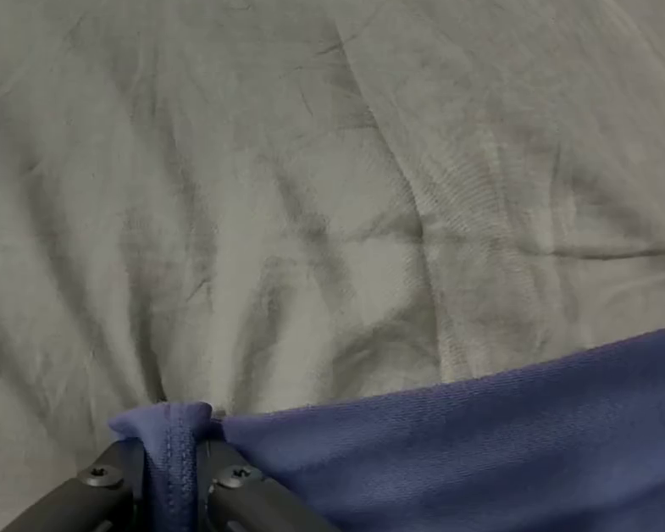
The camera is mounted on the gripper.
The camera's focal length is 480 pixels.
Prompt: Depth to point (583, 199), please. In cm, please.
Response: 15.8 cm.

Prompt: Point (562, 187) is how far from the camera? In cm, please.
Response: 15.7 cm.

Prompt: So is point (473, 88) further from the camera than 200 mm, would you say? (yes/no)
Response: No.

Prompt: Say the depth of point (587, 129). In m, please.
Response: 0.176 m.

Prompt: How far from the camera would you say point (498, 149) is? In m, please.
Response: 0.155 m.

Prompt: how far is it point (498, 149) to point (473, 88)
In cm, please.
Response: 2.7 cm.

